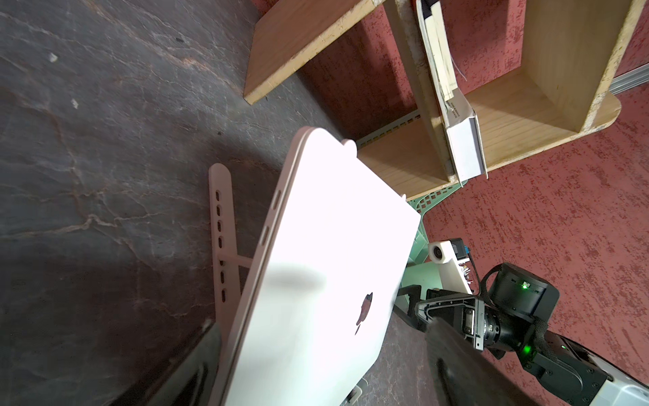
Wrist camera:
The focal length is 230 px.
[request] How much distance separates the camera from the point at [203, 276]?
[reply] Estimated at 17.9 cm.
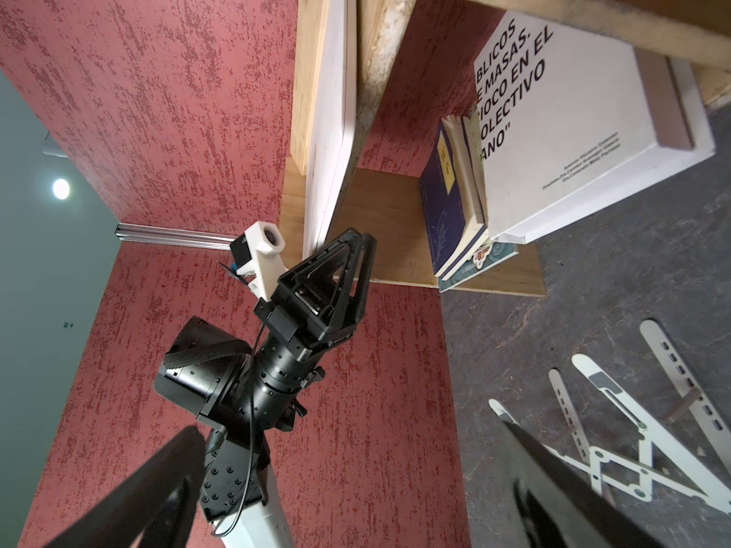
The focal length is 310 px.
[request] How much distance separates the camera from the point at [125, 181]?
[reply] Estimated at 68.4 cm.
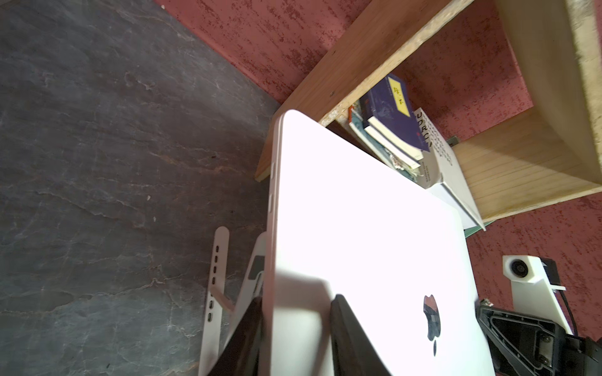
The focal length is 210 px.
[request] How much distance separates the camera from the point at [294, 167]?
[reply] Estimated at 10.4 cm.
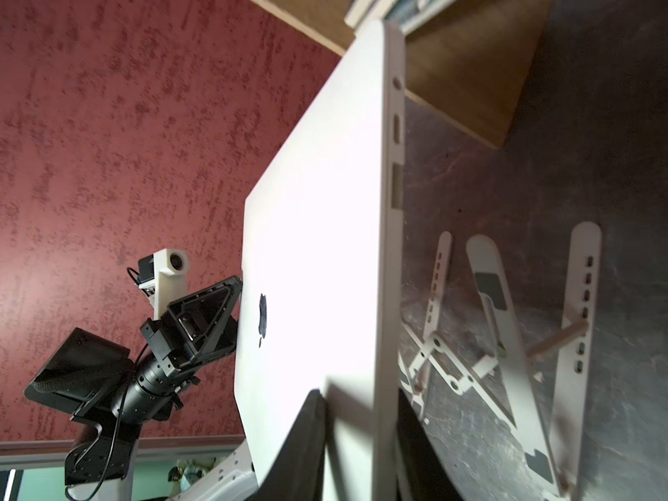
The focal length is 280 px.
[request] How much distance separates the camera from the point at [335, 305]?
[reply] Estimated at 9.1 cm.
